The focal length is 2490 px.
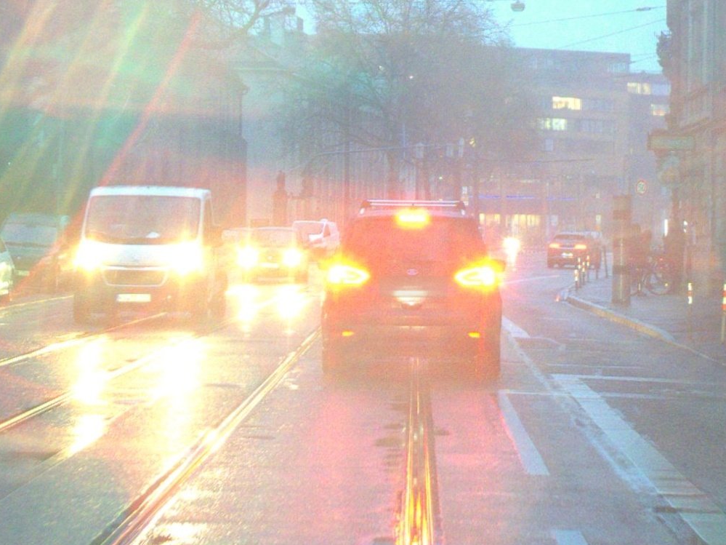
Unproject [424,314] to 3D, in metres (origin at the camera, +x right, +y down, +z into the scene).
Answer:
(0.61, 0.41, 24.54)

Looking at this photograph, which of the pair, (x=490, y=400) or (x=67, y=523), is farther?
(x=490, y=400)

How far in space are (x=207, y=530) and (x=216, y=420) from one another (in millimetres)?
6439

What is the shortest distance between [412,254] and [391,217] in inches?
17.4

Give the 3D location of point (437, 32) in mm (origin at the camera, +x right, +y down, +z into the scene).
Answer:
(870, -2779, 28990)

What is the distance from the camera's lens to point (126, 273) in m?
38.4

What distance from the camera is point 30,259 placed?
159ft

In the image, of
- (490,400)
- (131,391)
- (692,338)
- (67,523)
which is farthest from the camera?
(692,338)

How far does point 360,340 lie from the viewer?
80.6ft

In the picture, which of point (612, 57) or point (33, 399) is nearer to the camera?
point (33, 399)

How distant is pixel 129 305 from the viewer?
127 feet

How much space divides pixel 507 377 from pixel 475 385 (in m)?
0.33

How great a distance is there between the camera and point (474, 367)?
966 inches

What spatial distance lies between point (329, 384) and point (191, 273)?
1423 cm

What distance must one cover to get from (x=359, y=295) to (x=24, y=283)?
23956 mm

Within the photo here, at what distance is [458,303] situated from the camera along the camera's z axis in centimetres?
2456

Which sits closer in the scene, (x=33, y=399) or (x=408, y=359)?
(x=33, y=399)

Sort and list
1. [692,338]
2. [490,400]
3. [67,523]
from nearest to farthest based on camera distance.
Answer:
[67,523]
[490,400]
[692,338]

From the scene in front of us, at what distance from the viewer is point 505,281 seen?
24540 millimetres

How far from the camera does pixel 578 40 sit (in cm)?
2883

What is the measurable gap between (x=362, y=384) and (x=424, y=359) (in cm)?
67

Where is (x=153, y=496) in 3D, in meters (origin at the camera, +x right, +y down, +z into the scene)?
(-1.17, 1.25, 14.03)

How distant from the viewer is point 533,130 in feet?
94.6
